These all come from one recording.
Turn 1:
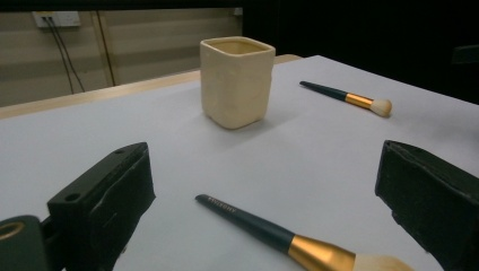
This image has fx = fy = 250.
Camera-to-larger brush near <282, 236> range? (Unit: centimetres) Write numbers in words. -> twenty centimetres
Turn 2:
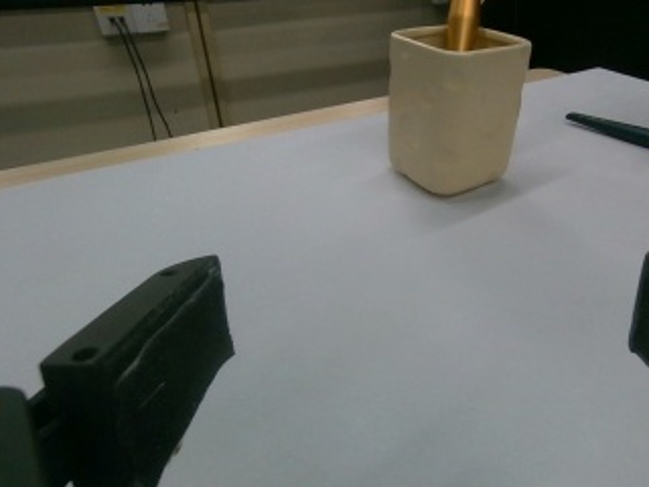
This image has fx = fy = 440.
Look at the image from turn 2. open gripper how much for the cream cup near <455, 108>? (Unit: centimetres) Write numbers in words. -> ten centimetres
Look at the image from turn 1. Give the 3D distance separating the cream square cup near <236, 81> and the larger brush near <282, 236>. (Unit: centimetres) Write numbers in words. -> nineteen centimetres
